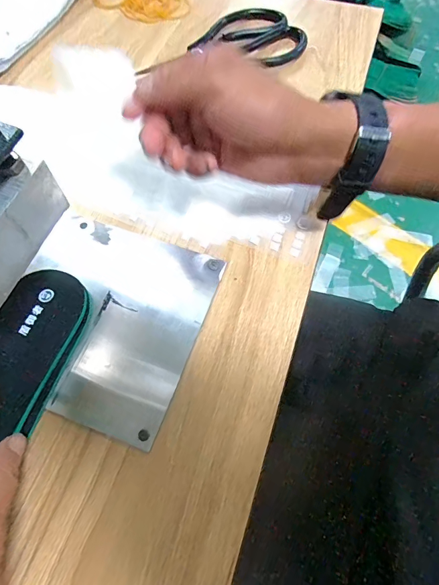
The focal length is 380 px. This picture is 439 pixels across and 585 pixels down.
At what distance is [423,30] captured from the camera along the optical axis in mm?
1693

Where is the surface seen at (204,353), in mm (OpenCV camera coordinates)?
(-10, 41, 260)

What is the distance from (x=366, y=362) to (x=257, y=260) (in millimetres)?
217

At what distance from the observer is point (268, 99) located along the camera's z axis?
216 mm

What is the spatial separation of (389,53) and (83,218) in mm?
1751

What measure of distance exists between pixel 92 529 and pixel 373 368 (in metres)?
0.32

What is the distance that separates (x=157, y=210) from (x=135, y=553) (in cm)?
23.5

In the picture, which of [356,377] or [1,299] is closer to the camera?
[1,299]

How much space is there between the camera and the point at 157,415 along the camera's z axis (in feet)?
0.81

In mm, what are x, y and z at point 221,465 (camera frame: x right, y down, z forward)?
(1, 104, 232)

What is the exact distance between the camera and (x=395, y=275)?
1145 mm

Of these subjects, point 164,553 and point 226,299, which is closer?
point 164,553

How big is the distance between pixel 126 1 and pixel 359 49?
28.5 centimetres

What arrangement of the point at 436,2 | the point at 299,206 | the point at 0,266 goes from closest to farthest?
the point at 0,266 < the point at 299,206 < the point at 436,2

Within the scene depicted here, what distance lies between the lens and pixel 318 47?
0.41 m

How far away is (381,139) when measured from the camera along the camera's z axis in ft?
0.75

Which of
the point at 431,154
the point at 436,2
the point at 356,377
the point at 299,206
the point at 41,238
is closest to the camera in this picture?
the point at 41,238

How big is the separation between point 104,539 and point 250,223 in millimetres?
230

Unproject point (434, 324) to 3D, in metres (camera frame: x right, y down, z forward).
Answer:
(0.260, 0.038, 0.461)

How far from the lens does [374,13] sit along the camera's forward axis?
430 millimetres

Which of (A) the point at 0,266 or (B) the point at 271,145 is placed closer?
(A) the point at 0,266

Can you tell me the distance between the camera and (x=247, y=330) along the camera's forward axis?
0.877 feet

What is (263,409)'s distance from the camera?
0.797ft
